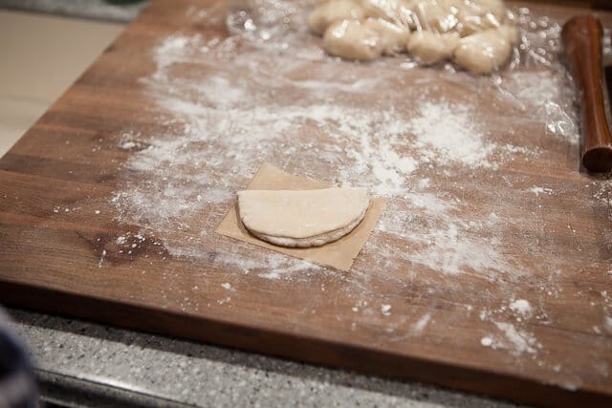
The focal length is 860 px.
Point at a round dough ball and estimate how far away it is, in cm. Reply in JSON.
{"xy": [485, 50], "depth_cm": 76.7}
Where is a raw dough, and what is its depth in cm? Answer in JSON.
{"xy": [302, 214], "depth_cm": 63.3}
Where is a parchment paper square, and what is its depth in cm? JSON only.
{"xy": [315, 253], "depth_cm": 61.6}
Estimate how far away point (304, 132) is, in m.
0.719
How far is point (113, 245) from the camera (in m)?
0.627
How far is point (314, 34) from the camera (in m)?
0.840
